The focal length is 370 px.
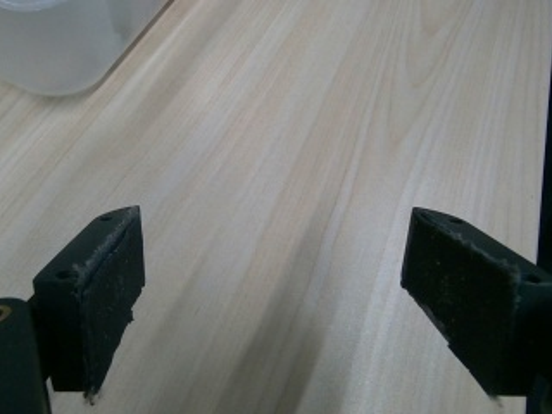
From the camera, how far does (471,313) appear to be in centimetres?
8.0

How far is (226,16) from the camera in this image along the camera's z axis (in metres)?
0.187

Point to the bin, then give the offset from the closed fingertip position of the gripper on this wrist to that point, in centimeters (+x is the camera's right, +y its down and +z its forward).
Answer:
[50,52], offset (-7.7, -6.0, 0.8)

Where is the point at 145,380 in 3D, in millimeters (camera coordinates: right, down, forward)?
(-40, 54, 112)

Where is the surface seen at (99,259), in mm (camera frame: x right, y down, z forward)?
(-33, 10, 68)

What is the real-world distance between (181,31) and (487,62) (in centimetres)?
16.2

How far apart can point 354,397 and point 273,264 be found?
5.0 cm

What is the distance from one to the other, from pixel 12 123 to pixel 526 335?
173 mm

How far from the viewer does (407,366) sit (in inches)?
5.15

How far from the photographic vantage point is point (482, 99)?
197mm

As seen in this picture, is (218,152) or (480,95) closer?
(218,152)

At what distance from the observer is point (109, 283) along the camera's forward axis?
7.1 centimetres

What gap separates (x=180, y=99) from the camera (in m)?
0.160

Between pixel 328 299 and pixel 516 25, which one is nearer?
pixel 328 299

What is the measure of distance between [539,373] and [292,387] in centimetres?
7.0

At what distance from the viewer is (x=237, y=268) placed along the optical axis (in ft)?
0.437

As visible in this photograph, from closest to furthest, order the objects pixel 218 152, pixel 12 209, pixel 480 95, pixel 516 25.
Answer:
1. pixel 12 209
2. pixel 218 152
3. pixel 480 95
4. pixel 516 25

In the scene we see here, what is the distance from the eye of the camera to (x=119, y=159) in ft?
0.464
